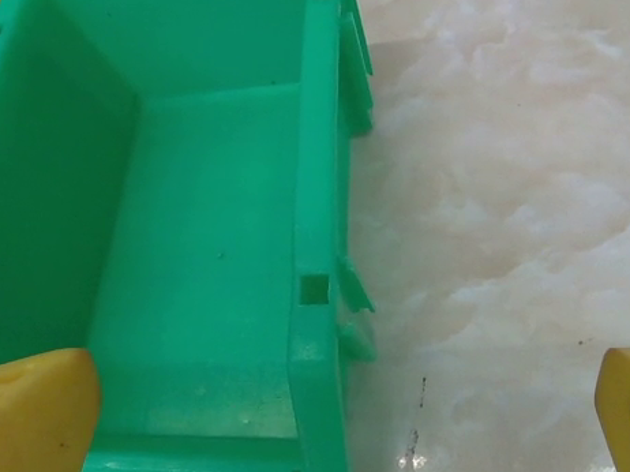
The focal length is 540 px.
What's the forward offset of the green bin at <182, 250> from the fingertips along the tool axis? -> 11.0 cm
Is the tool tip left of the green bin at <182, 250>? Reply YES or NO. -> NO
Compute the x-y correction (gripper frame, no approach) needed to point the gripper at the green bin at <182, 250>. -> 6.5 cm to the left, 4.8 cm down
